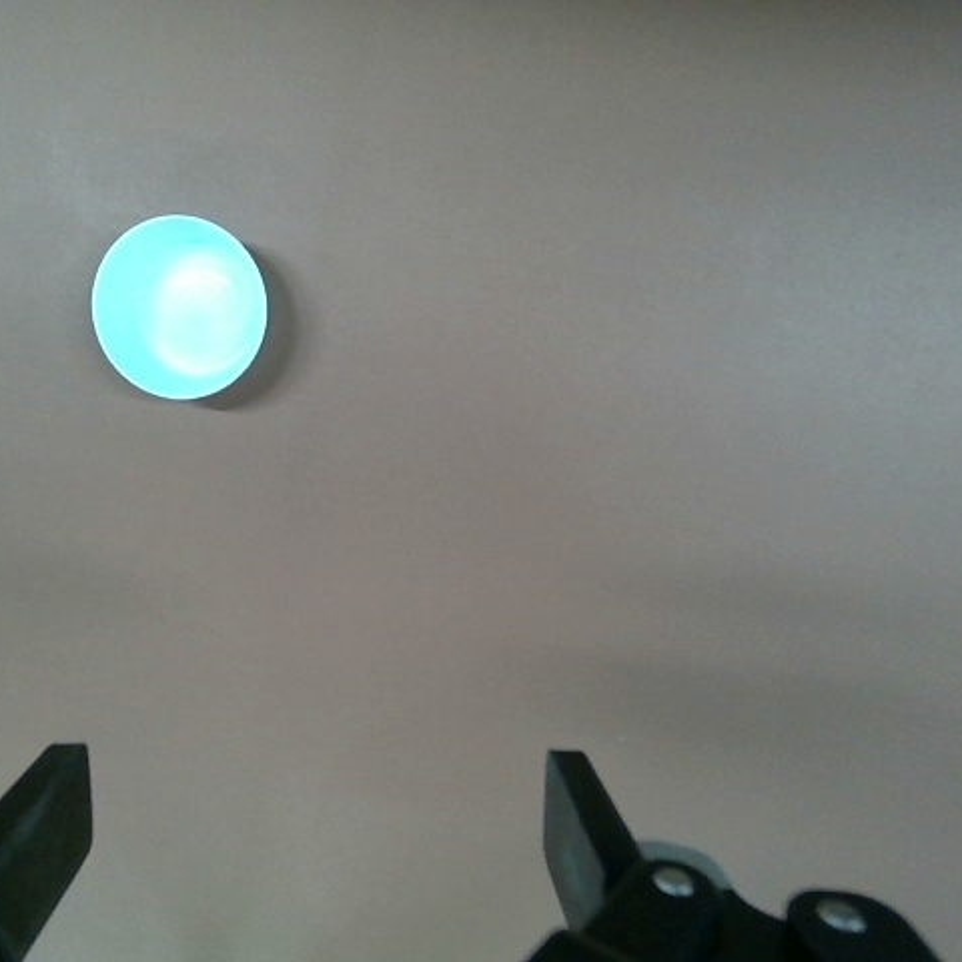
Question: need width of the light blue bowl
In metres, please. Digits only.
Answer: 0.116

